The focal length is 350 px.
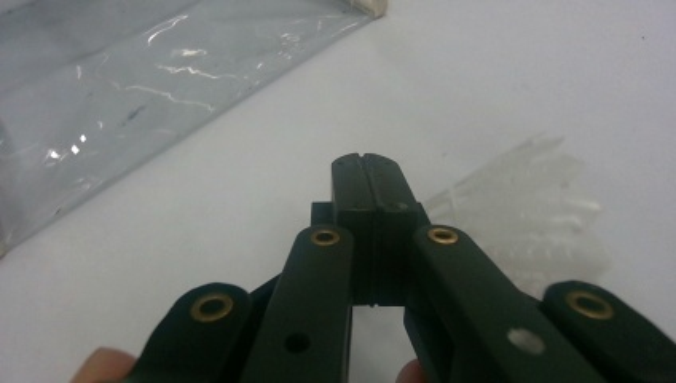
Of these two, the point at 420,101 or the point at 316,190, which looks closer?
the point at 316,190

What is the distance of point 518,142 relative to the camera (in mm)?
167

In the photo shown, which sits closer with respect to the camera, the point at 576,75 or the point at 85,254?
the point at 85,254

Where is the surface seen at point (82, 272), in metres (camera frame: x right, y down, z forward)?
(-0.108, 0.034, 0.145)

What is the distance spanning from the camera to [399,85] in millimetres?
191

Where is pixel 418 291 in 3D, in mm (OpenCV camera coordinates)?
(18, 22, 75)

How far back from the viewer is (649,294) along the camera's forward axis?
5.05 inches

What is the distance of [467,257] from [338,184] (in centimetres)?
3.9

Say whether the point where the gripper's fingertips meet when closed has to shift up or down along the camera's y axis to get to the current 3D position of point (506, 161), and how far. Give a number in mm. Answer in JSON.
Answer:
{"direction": "up", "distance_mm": 20}

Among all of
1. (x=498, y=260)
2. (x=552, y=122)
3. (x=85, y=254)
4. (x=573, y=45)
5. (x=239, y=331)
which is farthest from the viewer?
(x=573, y=45)

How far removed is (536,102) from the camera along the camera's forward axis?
0.179 metres

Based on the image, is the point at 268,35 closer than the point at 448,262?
No

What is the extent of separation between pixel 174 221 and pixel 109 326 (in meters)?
0.047

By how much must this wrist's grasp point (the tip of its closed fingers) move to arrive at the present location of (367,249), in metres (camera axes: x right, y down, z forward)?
(-0.002, 0.007, -0.030)

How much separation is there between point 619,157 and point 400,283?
0.472ft

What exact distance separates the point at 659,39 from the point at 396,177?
21.2cm

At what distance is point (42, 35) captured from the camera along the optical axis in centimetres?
23.2

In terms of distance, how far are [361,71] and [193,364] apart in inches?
7.06

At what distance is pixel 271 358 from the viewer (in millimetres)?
46

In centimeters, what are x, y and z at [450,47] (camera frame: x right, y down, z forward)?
(6.7, -8.5, 20.5)

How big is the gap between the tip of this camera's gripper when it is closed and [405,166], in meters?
0.059

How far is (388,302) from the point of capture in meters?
0.083

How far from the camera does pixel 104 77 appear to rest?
206mm

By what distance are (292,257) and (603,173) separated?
157 mm

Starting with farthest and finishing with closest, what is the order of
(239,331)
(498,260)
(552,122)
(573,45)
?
(573,45) > (552,122) > (498,260) > (239,331)

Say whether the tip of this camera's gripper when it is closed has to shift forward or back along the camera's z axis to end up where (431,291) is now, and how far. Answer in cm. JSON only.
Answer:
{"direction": "back", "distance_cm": 4.6}

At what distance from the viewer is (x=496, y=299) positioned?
57 mm
